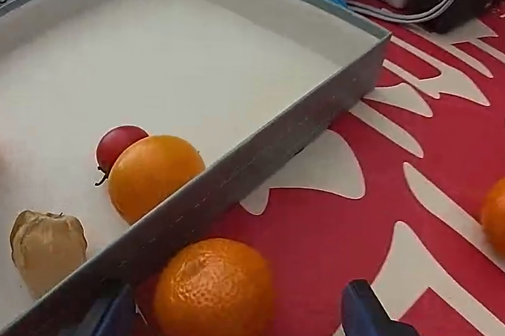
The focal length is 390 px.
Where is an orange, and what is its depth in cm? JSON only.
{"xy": [213, 304], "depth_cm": 9.9}
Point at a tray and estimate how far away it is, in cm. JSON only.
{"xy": [157, 38], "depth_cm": 22.9}
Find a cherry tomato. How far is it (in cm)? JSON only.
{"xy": [122, 135], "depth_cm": 15.3}
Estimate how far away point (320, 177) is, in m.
0.17
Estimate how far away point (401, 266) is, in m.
0.14
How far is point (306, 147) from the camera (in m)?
0.18
